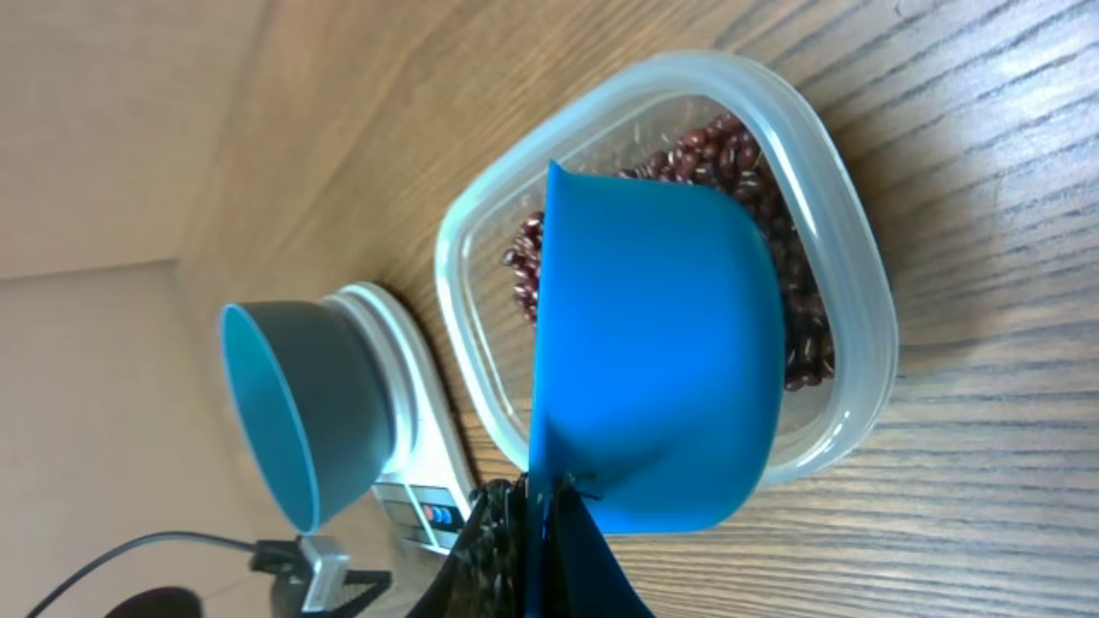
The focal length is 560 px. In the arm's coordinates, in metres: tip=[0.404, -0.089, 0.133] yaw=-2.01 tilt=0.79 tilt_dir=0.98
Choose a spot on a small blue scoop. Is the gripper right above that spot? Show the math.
Small blue scoop: at (658, 351)
Going straight down, the gripper lands at: (796, 344)
Offset right in the image ≈ 0.004 m
Offset up in the image ≈ 0.023 m
Image right, in the arm's axes = (cos(yaw), sin(yaw)) = (cos(-2.01), sin(-2.01)) = (-0.425, -0.905)
Image up, in the arm's axes = (-sin(yaw), cos(yaw)) = (0.905, -0.425)
Move = offset right * image right + offset up * image up = 0.004 * (-0.425, -0.905) + 0.023 * (0.905, -0.425) = (0.019, -0.013) m
Goal = tip + move = (0.404, -0.089) + (0.019, -0.013) = (0.423, -0.102) m
Distance to move = sqrt(0.019^2 + (-0.013)^2) = 0.023 m
Lined up (within 0.02 m)? 0.023 >= 0.02, so no
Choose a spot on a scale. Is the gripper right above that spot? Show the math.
Scale: at (421, 488)
Going straight down, the gripper lands at: (796, 344)
Offset right in the image ≈ -0.260 m
Offset up in the image ≈ -0.199 m
Image right, in the arm's axes = (cos(yaw), sin(yaw)) = (cos(-2.01), sin(-2.01)) = (-0.425, -0.905)
Image up, in the arm's axes = (-sin(yaw), cos(yaw)) = (0.905, -0.425)
Move = offset right * image right + offset up * image up = -0.260 * (-0.425, -0.905) + (-0.199) * (0.905, -0.425) = (-0.070, 0.320) m
Goal = tip + move = (0.404, -0.089) + (-0.070, 0.320) = (0.334, 0.231) m
Distance to move = sqrt((-0.070)^2 + 0.320^2) = 0.328 m
Lined up (within 0.02 m)? 0.328 >= 0.02, so no
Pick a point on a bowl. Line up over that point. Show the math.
Bowl: at (303, 376)
Going straight down, the gripper lands at: (796, 344)
Offset right in the image ≈ -0.256 m
Offset up in the image ≈ -0.081 m
Image right, in the arm's axes = (cos(yaw), sin(yaw)) = (cos(-2.01), sin(-2.01)) = (-0.425, -0.905)
Image up, in the arm's axes = (-sin(yaw), cos(yaw)) = (0.905, -0.425)
Move = offset right * image right + offset up * image up = -0.256 * (-0.425, -0.905) + (-0.081) * (0.905, -0.425) = (0.035, 0.266) m
Goal = tip + move = (0.404, -0.089) + (0.035, 0.266) = (0.439, 0.177) m
Distance to move = sqrt(0.035^2 + 0.266^2) = 0.268 m
Already lined up (within 0.02 m)? 0.268 >= 0.02, so no
